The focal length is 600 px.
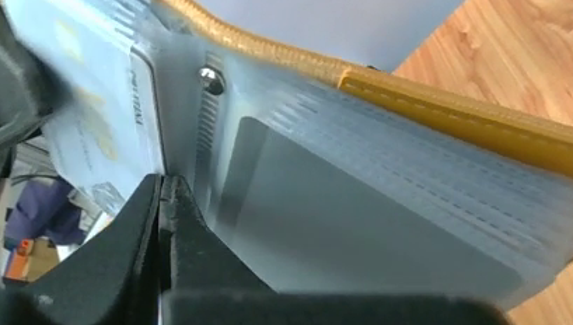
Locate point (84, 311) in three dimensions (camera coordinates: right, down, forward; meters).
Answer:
(-0.023, 0.017, 0.069)

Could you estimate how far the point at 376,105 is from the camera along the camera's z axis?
12.2 centimetres

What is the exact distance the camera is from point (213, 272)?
88mm

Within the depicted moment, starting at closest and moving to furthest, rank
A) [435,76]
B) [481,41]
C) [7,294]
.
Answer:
[7,294] < [481,41] < [435,76]

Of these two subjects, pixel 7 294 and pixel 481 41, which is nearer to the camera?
pixel 7 294

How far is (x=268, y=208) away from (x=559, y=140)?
0.063 meters

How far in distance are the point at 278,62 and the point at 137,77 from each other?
0.034 metres

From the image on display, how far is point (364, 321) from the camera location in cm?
3.6

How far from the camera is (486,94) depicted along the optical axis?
0.541 m

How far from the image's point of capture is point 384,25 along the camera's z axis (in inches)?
26.42

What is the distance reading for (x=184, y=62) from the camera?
0.129 meters

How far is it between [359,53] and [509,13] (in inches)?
7.11

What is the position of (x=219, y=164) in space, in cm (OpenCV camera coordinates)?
(-1.6, 0.0, 14.5)

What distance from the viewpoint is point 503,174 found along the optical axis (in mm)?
123

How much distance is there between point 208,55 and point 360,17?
1.835 ft

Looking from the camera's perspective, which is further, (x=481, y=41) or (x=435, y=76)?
(x=435, y=76)

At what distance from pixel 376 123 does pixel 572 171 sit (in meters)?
0.035

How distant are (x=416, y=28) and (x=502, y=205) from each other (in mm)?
577

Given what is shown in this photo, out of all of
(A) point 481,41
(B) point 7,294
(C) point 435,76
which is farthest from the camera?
(C) point 435,76

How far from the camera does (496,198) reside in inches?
4.92

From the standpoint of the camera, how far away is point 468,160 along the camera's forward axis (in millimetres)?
123

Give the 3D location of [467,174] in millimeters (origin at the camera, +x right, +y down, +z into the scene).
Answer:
(34, 2, 125)
